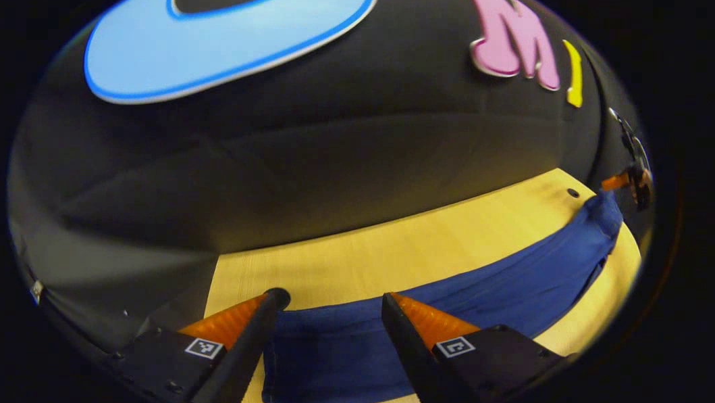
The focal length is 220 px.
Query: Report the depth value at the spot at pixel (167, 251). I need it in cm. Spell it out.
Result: twenty-seven centimetres
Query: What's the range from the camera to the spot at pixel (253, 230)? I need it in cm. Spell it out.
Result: thirty-one centimetres
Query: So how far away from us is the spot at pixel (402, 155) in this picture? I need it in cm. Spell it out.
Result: twenty-seven centimetres
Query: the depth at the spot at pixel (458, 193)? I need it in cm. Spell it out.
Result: forty centimetres
